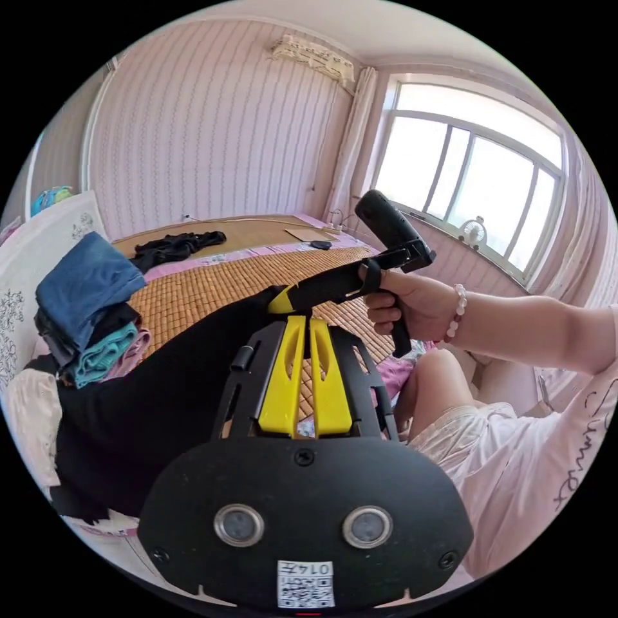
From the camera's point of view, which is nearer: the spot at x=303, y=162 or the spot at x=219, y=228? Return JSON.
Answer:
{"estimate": "spot at x=219, y=228"}
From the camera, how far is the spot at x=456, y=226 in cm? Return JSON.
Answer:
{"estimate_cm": 130}
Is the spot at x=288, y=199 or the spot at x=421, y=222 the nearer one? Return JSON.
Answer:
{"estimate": "spot at x=421, y=222"}
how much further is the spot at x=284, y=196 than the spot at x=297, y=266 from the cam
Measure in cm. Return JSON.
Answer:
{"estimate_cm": 85}
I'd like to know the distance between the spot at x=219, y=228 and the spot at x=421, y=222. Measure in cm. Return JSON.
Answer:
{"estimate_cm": 192}
